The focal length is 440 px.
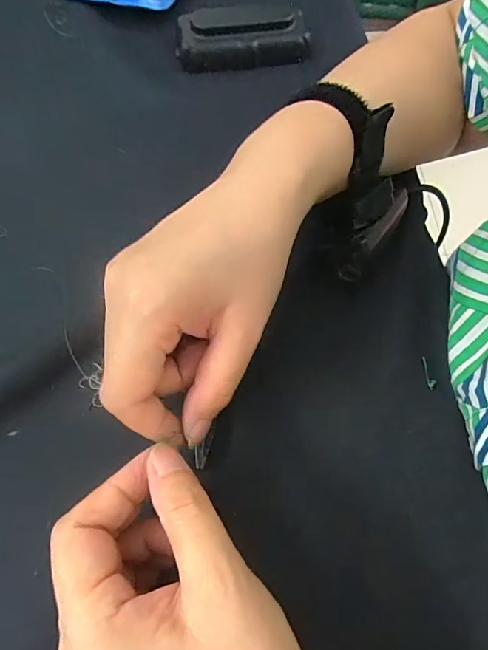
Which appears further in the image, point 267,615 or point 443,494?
point 443,494

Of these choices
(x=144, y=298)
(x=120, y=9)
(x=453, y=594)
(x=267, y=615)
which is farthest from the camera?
(x=120, y=9)

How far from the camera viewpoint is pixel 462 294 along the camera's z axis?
0.773 ft

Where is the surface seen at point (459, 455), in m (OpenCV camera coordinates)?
(0.118, 0.071, 0.232)

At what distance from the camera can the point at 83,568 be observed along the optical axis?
0.15 meters

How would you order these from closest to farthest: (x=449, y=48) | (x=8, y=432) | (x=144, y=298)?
(x=144, y=298)
(x=8, y=432)
(x=449, y=48)

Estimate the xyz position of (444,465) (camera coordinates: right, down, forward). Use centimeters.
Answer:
(11.0, 7.7, 23.3)

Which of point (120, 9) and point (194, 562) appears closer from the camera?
point (194, 562)

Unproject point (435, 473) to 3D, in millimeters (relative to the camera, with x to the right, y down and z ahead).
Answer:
(105, 82, 234)

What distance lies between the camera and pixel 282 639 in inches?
5.73

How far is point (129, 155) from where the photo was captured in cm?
44.2

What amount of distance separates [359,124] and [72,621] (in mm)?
244

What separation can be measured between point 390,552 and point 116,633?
0.490ft

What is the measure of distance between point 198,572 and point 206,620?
0.01 metres

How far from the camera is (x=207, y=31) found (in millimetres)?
358

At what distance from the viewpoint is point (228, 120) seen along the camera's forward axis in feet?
1.34

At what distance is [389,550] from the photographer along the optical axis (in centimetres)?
22.6

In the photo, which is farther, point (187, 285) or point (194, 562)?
point (187, 285)

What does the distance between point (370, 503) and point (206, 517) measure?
115 mm

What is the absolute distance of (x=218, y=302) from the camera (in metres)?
0.18

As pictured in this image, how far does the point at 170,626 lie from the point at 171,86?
383mm

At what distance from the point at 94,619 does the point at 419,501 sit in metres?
0.17

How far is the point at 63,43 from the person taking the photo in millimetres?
399
